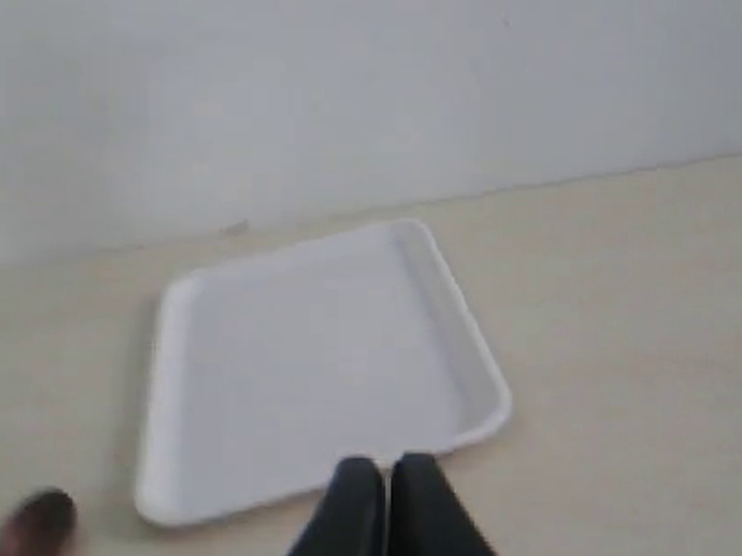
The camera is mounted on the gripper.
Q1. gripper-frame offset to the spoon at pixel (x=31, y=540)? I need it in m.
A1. Left by 0.171 m, down by 0.198 m and forward by 0.265 m.

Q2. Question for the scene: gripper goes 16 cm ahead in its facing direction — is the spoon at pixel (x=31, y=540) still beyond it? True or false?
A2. True.

